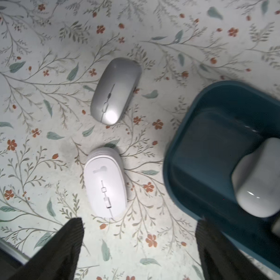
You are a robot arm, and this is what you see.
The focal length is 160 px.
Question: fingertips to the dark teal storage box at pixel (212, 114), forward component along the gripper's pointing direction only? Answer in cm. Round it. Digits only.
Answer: 18

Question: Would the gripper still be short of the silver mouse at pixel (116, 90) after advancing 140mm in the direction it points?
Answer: yes

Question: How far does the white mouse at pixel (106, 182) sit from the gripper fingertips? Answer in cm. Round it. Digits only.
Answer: 14

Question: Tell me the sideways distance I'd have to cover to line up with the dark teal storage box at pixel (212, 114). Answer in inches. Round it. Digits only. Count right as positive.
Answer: 4

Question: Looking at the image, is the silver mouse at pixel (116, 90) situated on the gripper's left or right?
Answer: left

